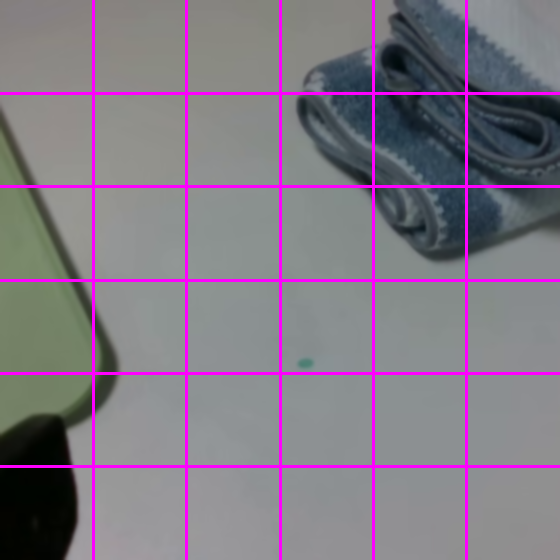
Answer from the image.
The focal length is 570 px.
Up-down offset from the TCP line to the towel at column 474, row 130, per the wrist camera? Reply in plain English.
Roughly 0.4 cm up.
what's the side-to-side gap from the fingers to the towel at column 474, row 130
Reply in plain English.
It's 10.4 cm right.
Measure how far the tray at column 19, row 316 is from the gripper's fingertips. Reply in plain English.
The tray at column 19, row 316 is 33.8 cm away.
